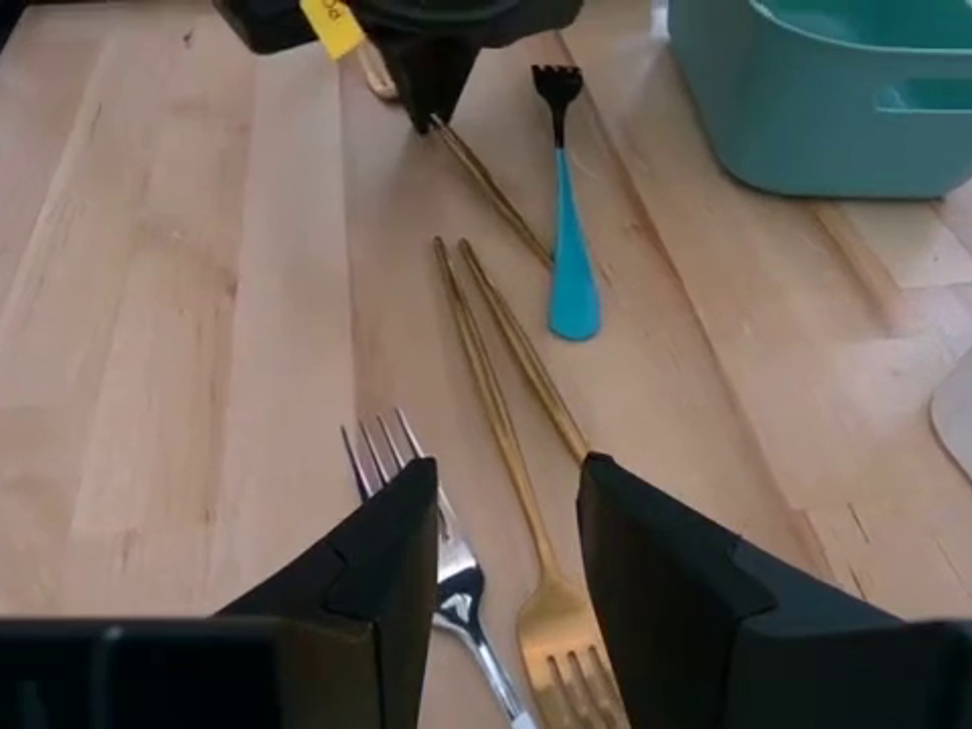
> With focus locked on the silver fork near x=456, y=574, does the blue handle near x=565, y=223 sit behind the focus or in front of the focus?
behind the focus
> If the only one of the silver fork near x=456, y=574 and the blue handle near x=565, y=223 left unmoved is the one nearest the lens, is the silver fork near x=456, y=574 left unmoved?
yes
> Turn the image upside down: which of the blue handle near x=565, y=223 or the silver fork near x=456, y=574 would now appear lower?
the blue handle
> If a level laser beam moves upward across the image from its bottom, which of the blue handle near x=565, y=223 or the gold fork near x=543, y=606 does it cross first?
the gold fork
